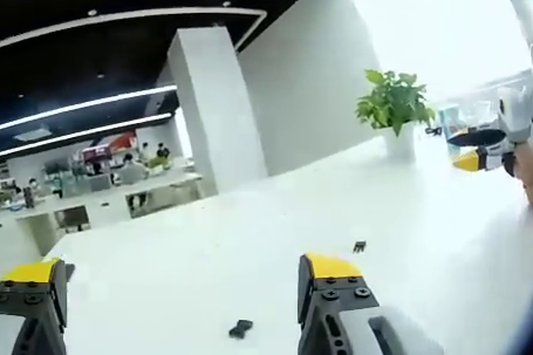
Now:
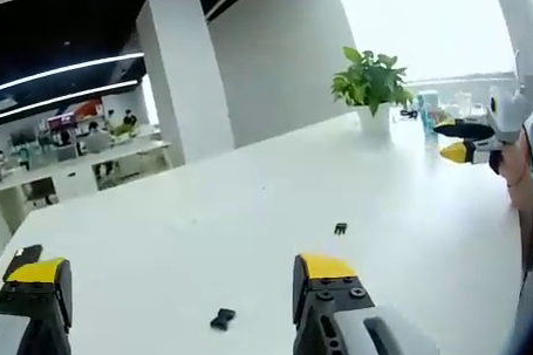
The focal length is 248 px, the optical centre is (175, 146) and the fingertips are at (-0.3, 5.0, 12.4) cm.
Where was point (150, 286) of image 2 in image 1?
[172, 301]
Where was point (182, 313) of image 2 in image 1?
[200, 325]
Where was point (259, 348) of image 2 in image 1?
out of view
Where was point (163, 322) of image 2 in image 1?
[181, 333]
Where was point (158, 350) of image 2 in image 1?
out of view
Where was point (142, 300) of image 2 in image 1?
[163, 313]
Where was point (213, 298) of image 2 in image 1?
[231, 311]
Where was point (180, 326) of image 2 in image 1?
[198, 336]
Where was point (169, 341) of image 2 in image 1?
[185, 349]
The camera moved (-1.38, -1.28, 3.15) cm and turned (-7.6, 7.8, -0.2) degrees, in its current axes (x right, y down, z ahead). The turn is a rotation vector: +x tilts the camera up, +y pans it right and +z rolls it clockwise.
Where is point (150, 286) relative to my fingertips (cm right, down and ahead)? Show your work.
Match in image 1: (172, 301)
Lens distortion: too large to triangulate
Estimated depth: about 32.1 cm
Right of the camera: about -3.6 cm
Down from the camera: about 20.6 cm
Offset = (right, down, depth) - fingertips = (-3.6, 20.6, 32.1) - (-0.3, 5.0, 12.4) = (-3.3, 15.6, 19.7) cm
Between the fingers? no
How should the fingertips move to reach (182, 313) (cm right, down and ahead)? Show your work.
Match in image 1: (200, 325)
Lens distortion: too large to triangulate
Estimated depth: about 25.2 cm
Right of the camera: about 0.9 cm
Down from the camera: about 20.3 cm
Offset = (right, down, depth) - fingertips = (0.9, 20.3, 25.2) - (-0.3, 5.0, 12.4) = (1.2, 15.3, 12.8) cm
Between the fingers? no
